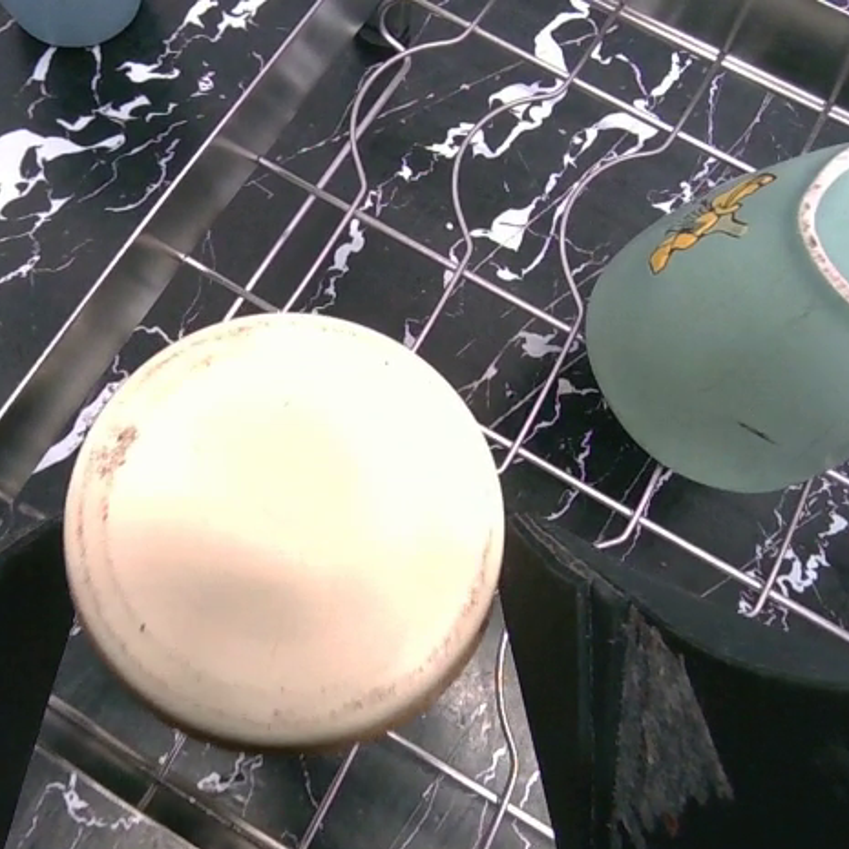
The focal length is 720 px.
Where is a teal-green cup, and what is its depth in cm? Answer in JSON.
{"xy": [749, 324], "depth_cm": 15.8}
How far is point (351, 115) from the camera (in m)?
0.283
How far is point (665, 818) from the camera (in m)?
0.081
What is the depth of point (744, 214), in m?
0.164
